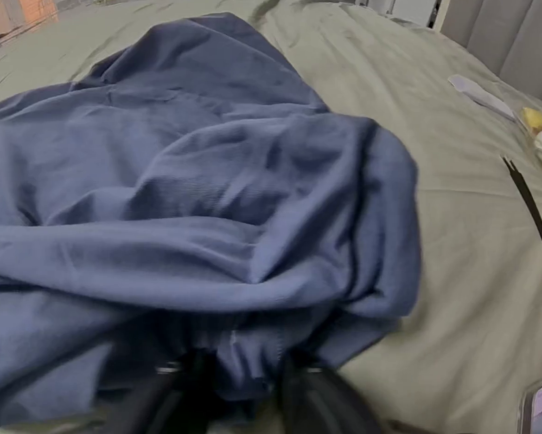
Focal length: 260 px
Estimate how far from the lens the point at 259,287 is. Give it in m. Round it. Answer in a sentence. The point at 259,287 appears at a camera distance of 0.09m.
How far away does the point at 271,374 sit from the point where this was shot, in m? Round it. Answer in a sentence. In this image, the depth of the point at 271,374 is roughly 0.09m.
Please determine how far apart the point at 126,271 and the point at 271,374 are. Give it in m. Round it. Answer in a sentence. The 3D distance between the point at 126,271 and the point at 271,374 comes to 0.07m.
